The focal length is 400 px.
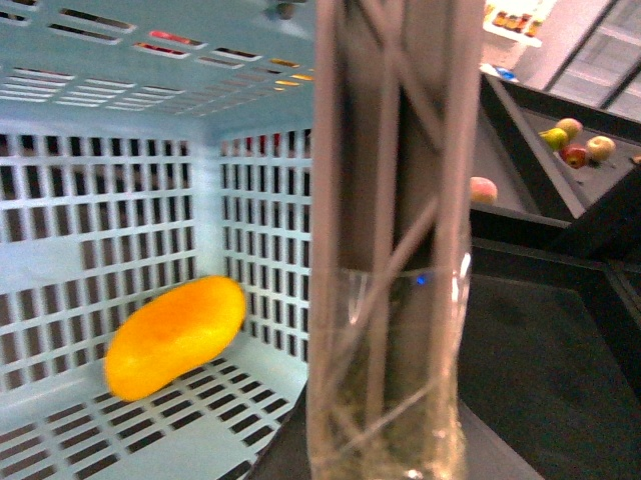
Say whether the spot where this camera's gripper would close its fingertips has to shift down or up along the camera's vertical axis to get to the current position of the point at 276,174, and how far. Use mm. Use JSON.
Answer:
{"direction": "up", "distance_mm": 72}

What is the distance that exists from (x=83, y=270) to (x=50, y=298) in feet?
0.093

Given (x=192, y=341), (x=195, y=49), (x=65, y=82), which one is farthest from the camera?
(x=192, y=341)

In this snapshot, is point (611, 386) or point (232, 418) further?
point (611, 386)

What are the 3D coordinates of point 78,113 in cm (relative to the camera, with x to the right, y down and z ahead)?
(-16.6, -9.1, 27.2)

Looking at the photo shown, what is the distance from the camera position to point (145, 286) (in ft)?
1.111

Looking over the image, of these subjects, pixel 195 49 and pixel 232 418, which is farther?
pixel 232 418

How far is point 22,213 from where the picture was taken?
26.4 centimetres

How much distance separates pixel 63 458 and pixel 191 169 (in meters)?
0.224

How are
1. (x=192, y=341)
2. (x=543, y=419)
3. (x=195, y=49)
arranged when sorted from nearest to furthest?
(x=195, y=49) → (x=192, y=341) → (x=543, y=419)

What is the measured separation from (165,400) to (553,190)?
0.990m

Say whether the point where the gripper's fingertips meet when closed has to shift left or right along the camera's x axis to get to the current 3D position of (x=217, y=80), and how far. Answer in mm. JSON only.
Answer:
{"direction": "left", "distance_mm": 65}

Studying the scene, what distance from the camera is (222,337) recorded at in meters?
0.319

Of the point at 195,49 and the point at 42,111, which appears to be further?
the point at 42,111

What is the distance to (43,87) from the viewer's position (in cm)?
21.8

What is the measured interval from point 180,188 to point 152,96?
0.101 metres

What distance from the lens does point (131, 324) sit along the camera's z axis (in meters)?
0.293

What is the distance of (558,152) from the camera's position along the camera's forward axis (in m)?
1.282

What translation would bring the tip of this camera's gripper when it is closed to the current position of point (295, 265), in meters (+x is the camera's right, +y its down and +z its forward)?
(-0.029, -0.003, 0.205)

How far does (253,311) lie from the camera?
350 millimetres

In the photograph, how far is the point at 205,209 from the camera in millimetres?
348

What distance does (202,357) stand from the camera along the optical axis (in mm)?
310

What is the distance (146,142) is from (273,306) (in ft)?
0.549

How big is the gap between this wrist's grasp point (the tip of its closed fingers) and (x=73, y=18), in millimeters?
143

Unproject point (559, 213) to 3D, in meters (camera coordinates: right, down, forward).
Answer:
(0.564, -0.075, 0.936)

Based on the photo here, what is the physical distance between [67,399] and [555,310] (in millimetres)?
803

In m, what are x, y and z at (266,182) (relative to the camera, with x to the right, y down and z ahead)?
(-0.041, -0.048, 0.307)
